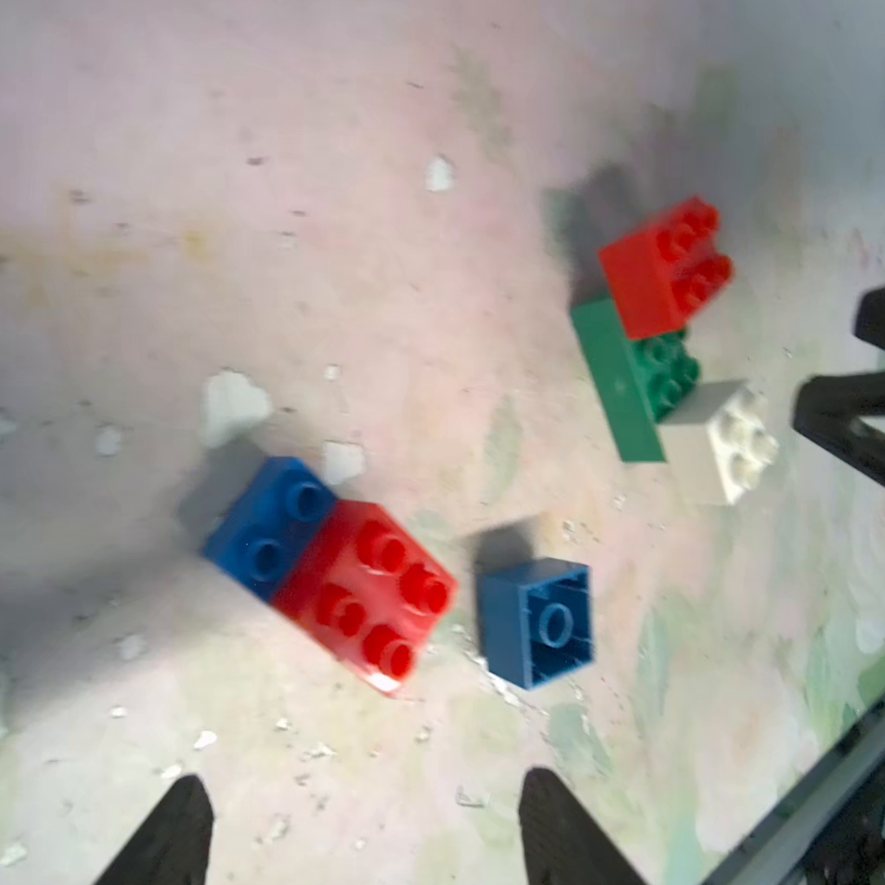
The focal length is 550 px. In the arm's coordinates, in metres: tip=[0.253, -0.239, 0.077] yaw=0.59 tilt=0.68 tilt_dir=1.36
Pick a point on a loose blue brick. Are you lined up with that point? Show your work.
Loose blue brick: pixel (535, 621)
Spot straight below the gripper: (250, 663)
Offset right in the picture ≈ 0.085 m
Offset up in the picture ≈ 0.003 m
Picture right, in the arm's axes = (cos(yaw), sin(yaw)) = (cos(0.59), sin(0.59)) = (0.831, 0.556)
Picture up, in the arm's axes = (-sin(yaw), cos(yaw)) = (-0.556, 0.831)
Move = offset right × picture right + offset up × picture up = 0.085 × (0.831, 0.556) + 0.003 × (-0.556, 0.831) = (0.069, 0.050) m
Target = tip + move = (0.253, -0.239) + (0.069, 0.050) = (0.322, -0.189) m
Distance to move = √(0.069² + 0.050²) = 0.085 m
Lined up (within 0.02 m)? 0.085 ≥ 0.02, so no
